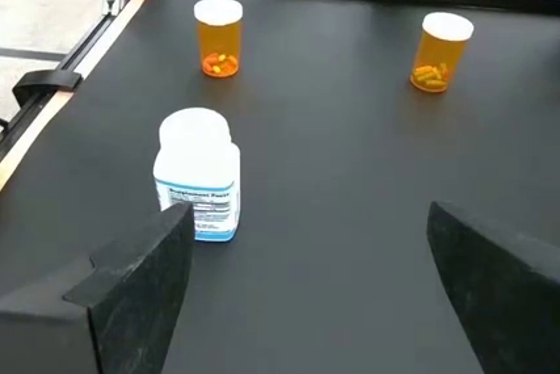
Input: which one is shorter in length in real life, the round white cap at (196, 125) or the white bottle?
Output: the round white cap
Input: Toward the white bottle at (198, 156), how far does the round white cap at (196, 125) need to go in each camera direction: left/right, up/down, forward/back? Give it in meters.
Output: right by 0.002 m; down by 0.018 m; back by 0.003 m
